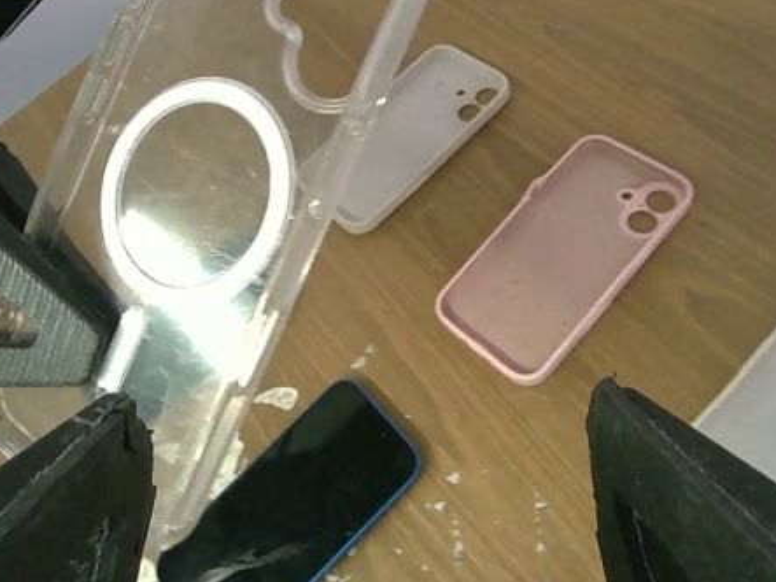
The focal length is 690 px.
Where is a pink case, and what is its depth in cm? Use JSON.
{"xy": [596, 216], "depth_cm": 39.7}
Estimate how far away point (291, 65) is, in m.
0.15
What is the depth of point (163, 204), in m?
0.16
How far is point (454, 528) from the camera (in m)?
0.34
